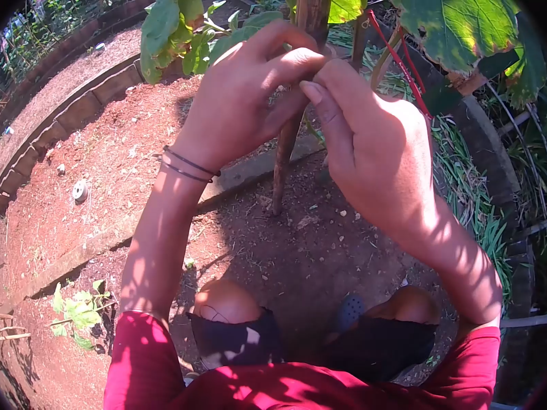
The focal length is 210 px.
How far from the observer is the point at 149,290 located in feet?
0.705

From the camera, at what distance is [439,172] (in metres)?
1.013

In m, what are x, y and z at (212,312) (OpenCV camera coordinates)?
(-0.090, 0.159, 0.274)

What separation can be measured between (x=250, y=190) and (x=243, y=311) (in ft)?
1.708

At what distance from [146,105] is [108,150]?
12.49 inches

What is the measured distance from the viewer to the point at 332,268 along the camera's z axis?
2.405ft

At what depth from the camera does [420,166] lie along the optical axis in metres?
0.108

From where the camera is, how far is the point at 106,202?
73.6 cm

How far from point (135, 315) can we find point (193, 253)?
49.4cm

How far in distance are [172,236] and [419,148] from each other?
23.4cm

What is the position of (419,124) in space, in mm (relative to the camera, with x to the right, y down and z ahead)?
(92, -51, 101)

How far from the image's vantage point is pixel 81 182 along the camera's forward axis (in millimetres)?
720

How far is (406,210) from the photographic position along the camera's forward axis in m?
0.121

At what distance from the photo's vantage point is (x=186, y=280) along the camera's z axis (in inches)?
25.75

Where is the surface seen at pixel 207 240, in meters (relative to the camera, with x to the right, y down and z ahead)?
(-0.233, 0.126, 0.709)

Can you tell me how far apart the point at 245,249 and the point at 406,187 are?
65.1 cm

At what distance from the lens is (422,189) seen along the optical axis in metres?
0.116
